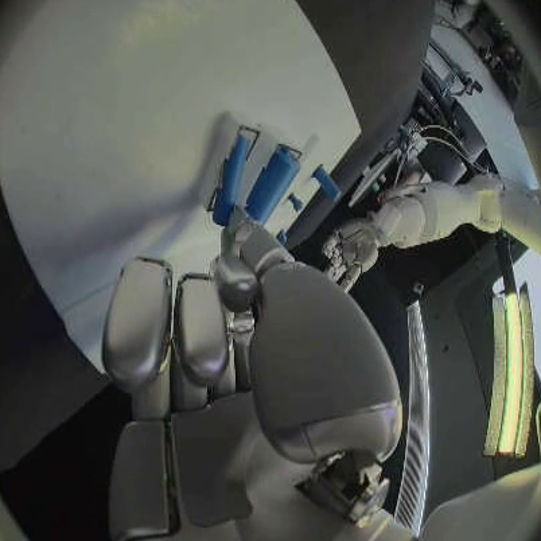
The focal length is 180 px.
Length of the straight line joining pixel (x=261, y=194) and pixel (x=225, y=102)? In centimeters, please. 6.6 centimeters.
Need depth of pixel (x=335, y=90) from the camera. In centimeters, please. 13.9 centimeters.
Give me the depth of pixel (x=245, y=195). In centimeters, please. 14.7 centimeters.
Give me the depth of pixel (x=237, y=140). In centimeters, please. 9.8 centimeters.
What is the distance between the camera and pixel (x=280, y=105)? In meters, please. 0.115 meters.
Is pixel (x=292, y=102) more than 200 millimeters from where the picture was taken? Nope.
